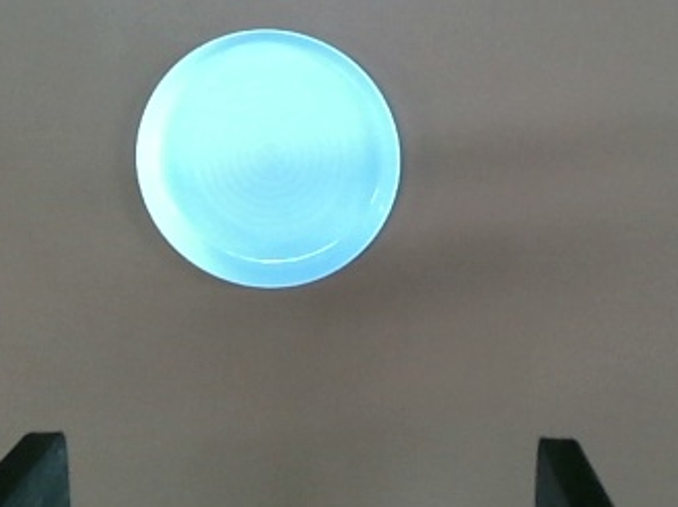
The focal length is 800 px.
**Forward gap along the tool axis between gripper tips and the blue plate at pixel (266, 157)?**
Approximately 16.4 in

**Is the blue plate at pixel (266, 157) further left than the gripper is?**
Yep

